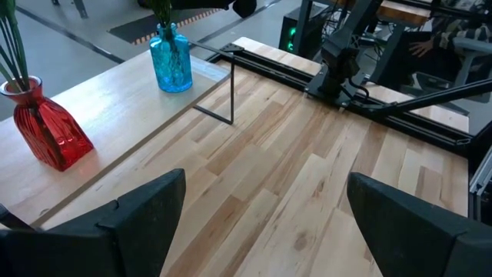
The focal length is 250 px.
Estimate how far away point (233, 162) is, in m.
0.54
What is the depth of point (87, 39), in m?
2.59
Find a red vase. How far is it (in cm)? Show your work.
Position in the image: (58, 142)
Edges: (21, 92), (73, 163)
Size in pixels = sqrt((73 - 21)^2 + (163 - 92)^2) = 88 px
True size ≈ 10.1 cm
Distance = focal length * true size / size in pixels = 250 * 10.1 / 88 = 28.7 cm
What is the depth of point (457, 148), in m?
0.59
